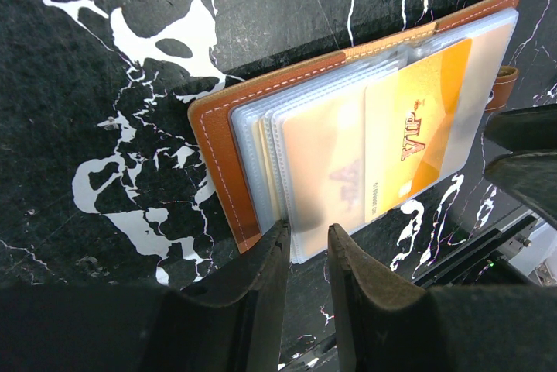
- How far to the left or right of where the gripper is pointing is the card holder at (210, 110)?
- 0.029 m to the left.
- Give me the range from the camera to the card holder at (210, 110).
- 0.102 m.
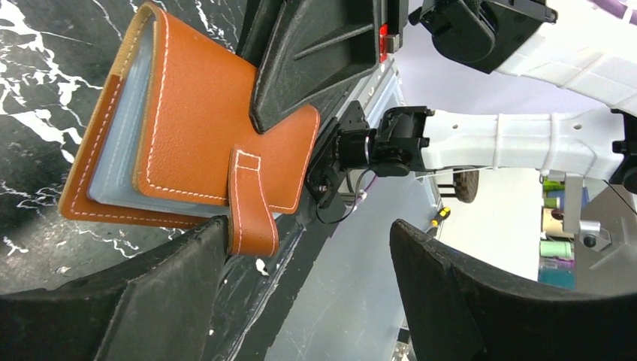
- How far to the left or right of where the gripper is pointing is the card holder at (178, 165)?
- 0.046 m to the left.
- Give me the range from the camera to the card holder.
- 0.116 m.
